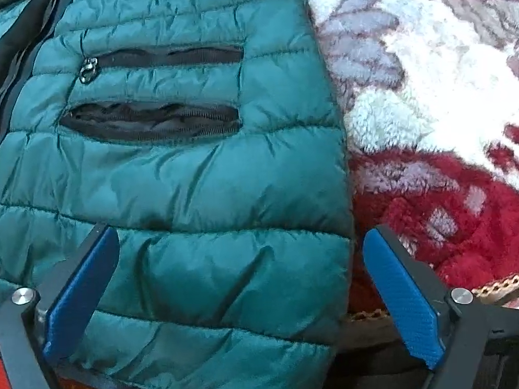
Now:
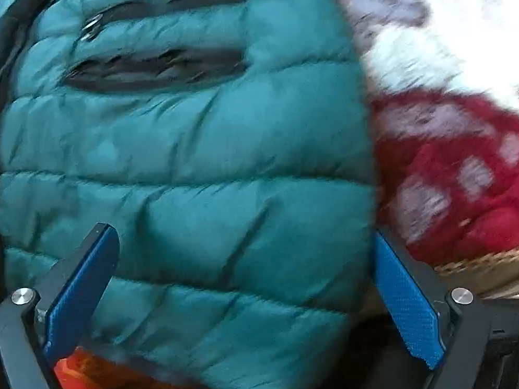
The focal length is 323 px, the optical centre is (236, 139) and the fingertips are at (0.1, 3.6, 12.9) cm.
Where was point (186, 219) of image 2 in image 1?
[184, 262]
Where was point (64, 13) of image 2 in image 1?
[61, 50]
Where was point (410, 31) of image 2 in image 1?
[387, 93]
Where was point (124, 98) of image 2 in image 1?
[124, 146]
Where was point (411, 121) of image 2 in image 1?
[385, 177]
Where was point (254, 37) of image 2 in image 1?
[249, 98]
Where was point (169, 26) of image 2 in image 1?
[168, 79]
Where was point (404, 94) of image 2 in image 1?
[380, 152]
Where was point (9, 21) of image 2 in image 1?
[3, 48]
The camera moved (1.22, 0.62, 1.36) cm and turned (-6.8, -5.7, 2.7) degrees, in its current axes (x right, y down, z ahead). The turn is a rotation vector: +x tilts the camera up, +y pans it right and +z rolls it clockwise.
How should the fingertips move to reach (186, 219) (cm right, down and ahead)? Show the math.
Same point in image 1: (184, 262)
Lens distortion: small
Without the rotation = (184, 262) rotated by (6.8, 5.7, -2.7) degrees = (223, 220)
Parallax in x = 223 - 186 = 37 px
Pixels from centre = 223 - 236 = -13 px
Depth = (focal length * move right - pixels from centre * move ahead) / parallax = (323 * 1.22 - (-13) * 1.36) / 37 = (394.06 - (-17.68)) / 37 = 411.74 / 37 = 11.1 cm
Right of the camera = (x - centre x) * depth / focal length = (186 - 236) * 11.1 / 323 = -1.7 cm
Down from the camera = (y - centre y) * depth / focal length = (219 - 139) * 11.1 / 323 = 2.7 cm
From the fingertips = (right, down, depth) - fingertips = (-1.7, 2.7, 11.1) - (0.1, 3.6, 12.9) = (-1.8, -0.9, -1.8) cm
Between the fingers? maybe
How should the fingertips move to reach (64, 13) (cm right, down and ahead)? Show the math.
Same point in image 1: (61, 50)
Lens distortion: too large to triangulate
Estimated depth ~ 19.6 cm
Right of the camera ~ -12.5 cm
Down from the camera ~ -9.1 cm
From the fingertips = (right, down, depth) - fingertips = (-12.5, -9.1, 19.6) - (0.1, 3.6, 12.9) = (-12.6, -12.7, 6.7) cm
Between the fingers? no
